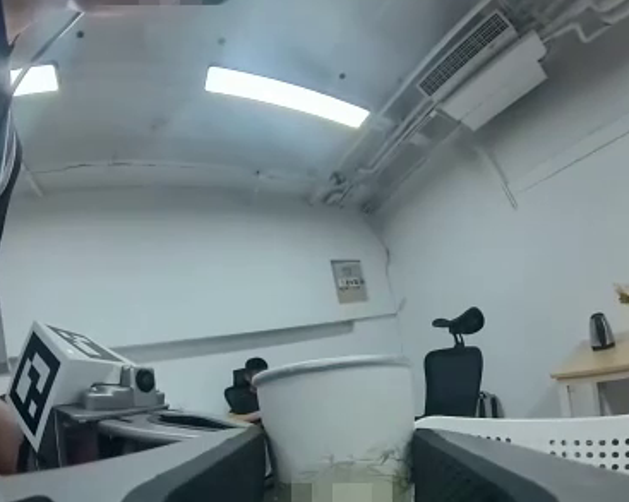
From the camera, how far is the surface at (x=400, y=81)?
2.33 m
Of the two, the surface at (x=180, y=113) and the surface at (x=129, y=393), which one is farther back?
the surface at (x=180, y=113)
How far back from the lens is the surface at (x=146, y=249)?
2.45 m
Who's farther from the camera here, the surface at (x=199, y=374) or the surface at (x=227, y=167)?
the surface at (x=227, y=167)
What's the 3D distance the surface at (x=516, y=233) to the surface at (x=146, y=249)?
3.53 m
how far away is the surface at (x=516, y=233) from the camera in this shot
1.99 m
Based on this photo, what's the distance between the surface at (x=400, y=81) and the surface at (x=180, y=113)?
2.04 m
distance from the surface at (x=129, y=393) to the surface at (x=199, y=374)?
2.46 m
